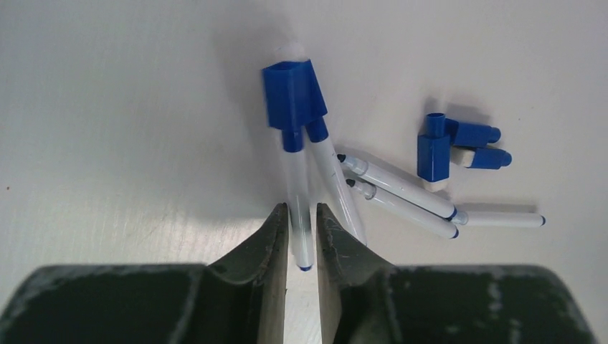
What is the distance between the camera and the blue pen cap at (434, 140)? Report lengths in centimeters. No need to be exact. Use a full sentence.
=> The z-distance from the camera to the blue pen cap at (434, 140) is 16 centimeters.
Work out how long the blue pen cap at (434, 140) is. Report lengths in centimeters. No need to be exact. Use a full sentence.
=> Along its longest axis, the blue pen cap at (434, 140) measures 4 centimeters.
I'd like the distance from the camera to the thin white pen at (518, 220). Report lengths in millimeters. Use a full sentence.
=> The thin white pen at (518, 220) sits 205 millimeters from the camera.
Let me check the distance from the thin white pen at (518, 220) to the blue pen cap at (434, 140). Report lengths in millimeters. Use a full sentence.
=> The actual distance between the thin white pen at (518, 220) and the blue pen cap at (434, 140) is close to 104 millimeters.
